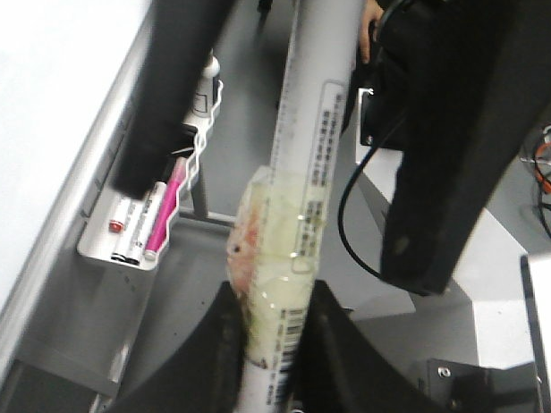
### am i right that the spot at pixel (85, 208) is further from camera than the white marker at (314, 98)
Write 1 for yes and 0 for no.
1

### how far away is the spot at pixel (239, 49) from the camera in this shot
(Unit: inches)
65 in

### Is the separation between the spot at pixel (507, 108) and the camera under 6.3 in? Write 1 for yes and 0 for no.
1

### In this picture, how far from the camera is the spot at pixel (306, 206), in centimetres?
9 cm

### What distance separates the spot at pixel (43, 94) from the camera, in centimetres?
34 cm

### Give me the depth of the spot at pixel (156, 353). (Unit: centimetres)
107 cm

